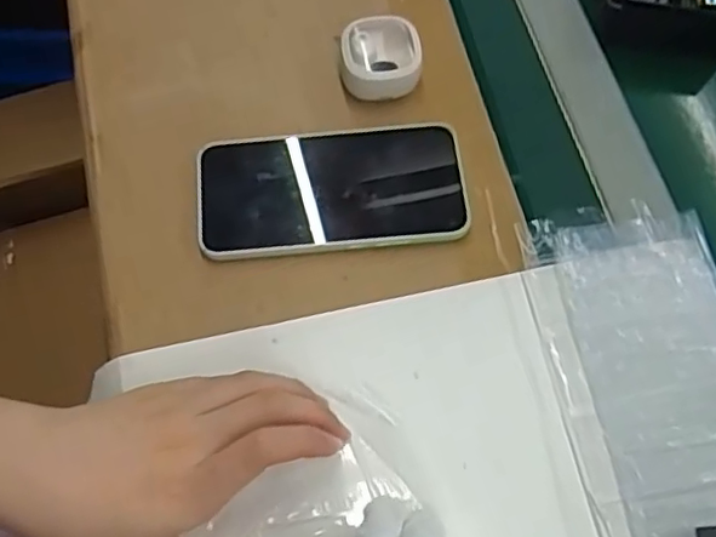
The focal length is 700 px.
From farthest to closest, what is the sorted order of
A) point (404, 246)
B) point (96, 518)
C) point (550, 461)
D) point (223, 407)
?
point (404, 246), point (550, 461), point (223, 407), point (96, 518)

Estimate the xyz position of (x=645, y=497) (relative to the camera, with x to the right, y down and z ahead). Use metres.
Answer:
(0.142, 0.114, 0.358)

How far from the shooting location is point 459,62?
48.5 centimetres

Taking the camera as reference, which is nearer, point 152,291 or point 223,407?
point 223,407

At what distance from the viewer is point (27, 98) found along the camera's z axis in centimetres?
95.4

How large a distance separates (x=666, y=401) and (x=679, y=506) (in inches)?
2.05

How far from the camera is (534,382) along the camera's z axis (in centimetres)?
38.0

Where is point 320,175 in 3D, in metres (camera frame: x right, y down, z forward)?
(-0.023, -0.056, 0.419)

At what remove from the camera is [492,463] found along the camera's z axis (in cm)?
37.5

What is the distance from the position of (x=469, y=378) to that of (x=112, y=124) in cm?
26.9

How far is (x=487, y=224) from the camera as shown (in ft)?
1.378

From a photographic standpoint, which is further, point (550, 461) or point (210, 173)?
point (210, 173)

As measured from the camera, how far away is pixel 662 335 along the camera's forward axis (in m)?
0.393

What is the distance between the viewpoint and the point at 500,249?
41.8cm

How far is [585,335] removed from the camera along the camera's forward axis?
39.2cm

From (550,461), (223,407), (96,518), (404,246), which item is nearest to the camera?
(96,518)

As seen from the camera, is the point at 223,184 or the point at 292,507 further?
the point at 223,184

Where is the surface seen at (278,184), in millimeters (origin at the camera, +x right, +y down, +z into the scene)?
(-48, -50, 416)

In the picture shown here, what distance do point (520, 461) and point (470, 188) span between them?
0.518ft

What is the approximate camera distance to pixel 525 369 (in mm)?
383

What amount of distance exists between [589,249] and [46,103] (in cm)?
80.6

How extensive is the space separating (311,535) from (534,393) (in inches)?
5.43

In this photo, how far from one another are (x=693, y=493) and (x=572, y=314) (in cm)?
10.5
